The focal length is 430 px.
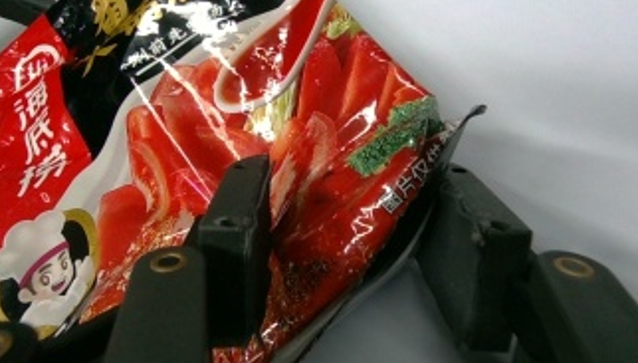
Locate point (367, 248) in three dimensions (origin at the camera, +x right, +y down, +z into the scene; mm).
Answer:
(9, 13, 83)

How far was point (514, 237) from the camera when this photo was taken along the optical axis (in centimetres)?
6.9

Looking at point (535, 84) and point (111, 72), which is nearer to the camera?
point (535, 84)

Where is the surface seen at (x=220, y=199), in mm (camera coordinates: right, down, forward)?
(-18, 3, 78)

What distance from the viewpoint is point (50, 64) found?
16.7 cm

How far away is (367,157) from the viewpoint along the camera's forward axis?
9.0 cm

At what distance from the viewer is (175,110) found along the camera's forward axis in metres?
0.122

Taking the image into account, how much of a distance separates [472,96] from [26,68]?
17.5cm

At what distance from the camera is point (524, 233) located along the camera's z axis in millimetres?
68

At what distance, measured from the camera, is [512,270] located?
0.070 meters

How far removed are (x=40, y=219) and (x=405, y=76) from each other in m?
0.110

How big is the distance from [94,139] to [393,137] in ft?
0.318

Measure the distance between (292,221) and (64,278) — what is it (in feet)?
0.208

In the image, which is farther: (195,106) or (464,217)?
(195,106)

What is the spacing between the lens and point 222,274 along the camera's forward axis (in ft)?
0.232

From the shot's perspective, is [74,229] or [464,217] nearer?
[464,217]

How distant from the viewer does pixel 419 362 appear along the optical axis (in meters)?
0.101

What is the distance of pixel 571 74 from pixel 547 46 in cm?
1.1

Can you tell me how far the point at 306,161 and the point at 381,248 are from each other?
25 millimetres

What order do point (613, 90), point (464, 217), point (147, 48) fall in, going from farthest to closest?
1. point (147, 48)
2. point (613, 90)
3. point (464, 217)

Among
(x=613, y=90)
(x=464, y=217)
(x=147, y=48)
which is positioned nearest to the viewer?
(x=464, y=217)

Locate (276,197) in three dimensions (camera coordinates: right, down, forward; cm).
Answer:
(-1.0, 0.3, 9.6)

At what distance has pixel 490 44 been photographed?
0.125m
